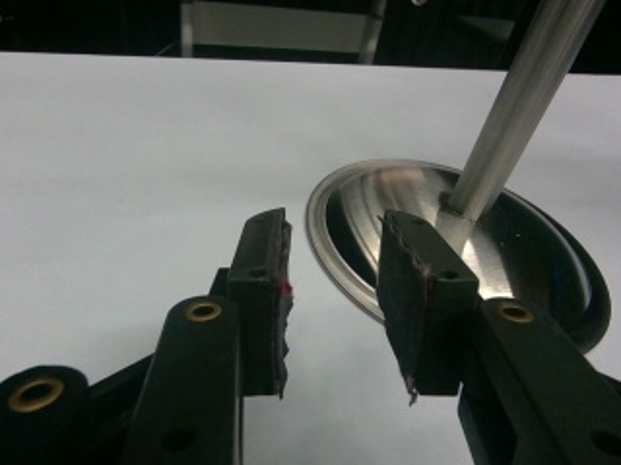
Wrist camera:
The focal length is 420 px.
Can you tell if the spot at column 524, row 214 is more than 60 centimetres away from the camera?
No
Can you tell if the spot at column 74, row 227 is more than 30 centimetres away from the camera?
No
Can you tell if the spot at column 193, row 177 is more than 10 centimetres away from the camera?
Yes
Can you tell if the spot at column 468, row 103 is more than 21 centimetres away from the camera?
Yes
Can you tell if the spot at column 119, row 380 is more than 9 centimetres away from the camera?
No
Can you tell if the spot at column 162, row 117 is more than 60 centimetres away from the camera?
No
